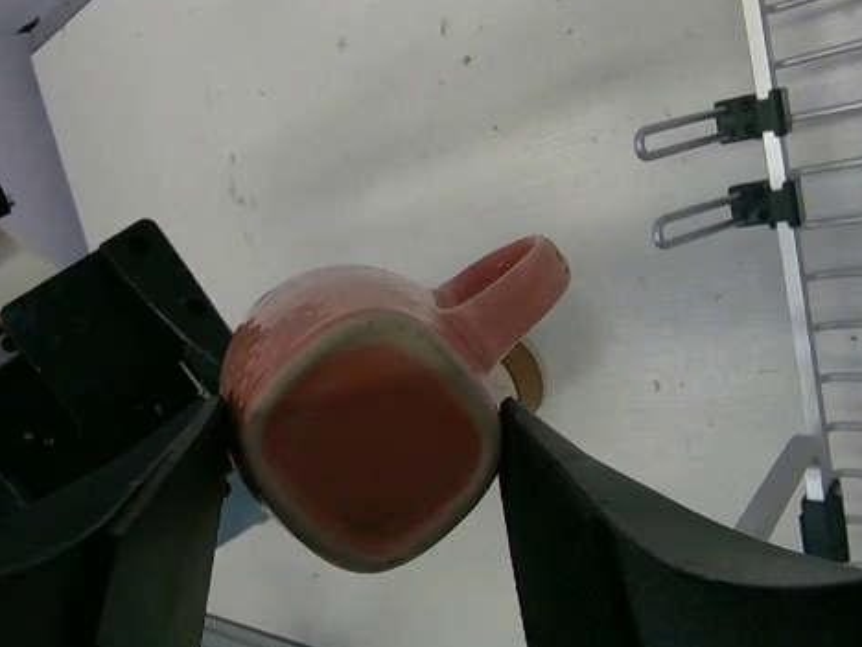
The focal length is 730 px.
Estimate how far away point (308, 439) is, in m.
0.130
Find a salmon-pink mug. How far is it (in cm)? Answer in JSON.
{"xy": [363, 410], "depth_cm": 13.0}
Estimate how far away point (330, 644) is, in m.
0.735
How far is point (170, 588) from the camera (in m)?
0.102
